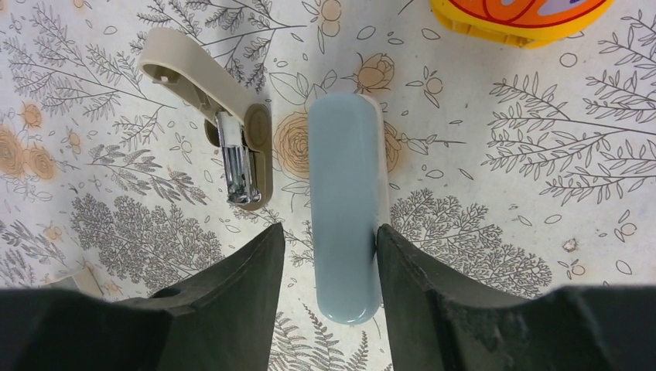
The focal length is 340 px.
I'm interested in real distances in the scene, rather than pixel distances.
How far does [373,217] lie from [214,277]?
7.5 centimetres

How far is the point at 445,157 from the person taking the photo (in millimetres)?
169

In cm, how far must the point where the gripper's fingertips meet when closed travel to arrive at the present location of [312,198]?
1.6

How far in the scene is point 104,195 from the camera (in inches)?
10.28

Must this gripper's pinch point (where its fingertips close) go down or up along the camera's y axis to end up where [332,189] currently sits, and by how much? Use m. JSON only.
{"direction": "up", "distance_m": 0.018}

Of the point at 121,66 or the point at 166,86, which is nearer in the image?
the point at 166,86

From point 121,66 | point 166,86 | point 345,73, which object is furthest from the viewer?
point 121,66

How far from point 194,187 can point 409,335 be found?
18.7 centimetres

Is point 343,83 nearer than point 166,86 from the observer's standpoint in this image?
No

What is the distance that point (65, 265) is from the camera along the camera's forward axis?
30.7 cm

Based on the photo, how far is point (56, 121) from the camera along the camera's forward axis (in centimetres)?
25.5

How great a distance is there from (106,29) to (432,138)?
21.7 cm

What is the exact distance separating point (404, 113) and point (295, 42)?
69mm

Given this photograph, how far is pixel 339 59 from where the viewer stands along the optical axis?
17.2 cm

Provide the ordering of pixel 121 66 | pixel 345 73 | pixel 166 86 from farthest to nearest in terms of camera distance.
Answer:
pixel 121 66 > pixel 345 73 > pixel 166 86

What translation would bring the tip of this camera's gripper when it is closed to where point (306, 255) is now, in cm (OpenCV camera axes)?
(-1.5, 2.4, 6.5)

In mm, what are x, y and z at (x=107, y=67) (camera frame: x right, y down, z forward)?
(-151, -82, 223)

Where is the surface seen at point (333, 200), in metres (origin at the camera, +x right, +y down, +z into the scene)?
(0.001, 0.005, 0.145)

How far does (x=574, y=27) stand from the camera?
0.371 feet

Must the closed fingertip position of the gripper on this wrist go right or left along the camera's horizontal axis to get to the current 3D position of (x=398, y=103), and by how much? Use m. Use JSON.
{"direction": "right", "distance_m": 0.035}

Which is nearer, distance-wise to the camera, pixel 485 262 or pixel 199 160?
pixel 485 262

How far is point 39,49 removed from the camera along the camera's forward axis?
239 mm

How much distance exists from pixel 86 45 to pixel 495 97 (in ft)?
0.84

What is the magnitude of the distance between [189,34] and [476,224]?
0.20 m

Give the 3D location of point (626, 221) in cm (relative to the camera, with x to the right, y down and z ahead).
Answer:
(13.5, 1.5, 15.2)

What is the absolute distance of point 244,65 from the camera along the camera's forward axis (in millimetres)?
190

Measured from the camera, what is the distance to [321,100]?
5.73 inches
